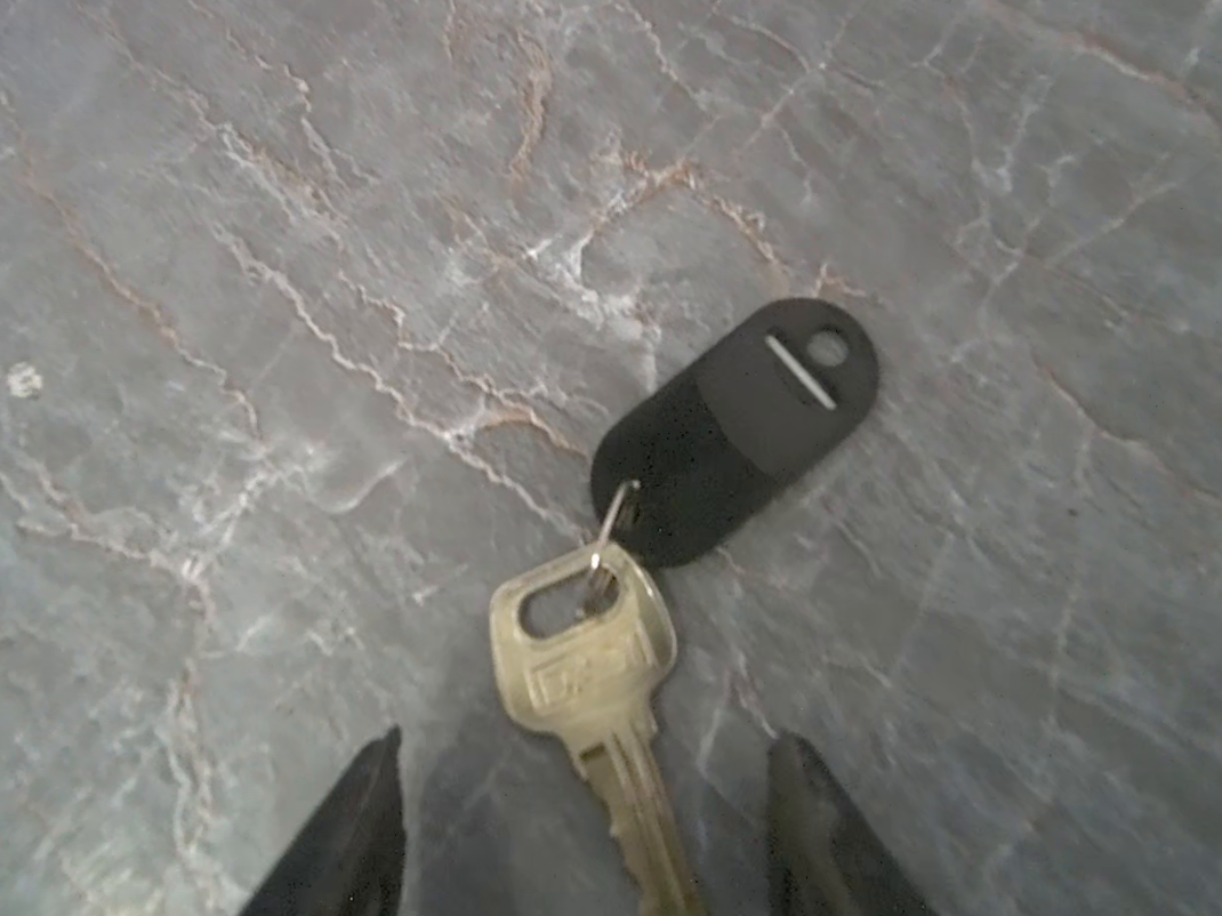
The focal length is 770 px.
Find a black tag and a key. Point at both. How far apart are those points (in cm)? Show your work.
Black tag: pixel (720, 440), depth ≈ 11.4 cm
Key: pixel (575, 682), depth ≈ 10.5 cm
Offset across the image ≈ 3.7 cm
Depth offset = 11.4 - 10.5 = 0.9 cm
Straight-line distance = √(offset across the image² + depth offset²) = √(3.7² + 0.9²) = 3.8 cm
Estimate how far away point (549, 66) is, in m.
0.147
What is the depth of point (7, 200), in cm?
15.0
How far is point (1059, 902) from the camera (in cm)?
9.1
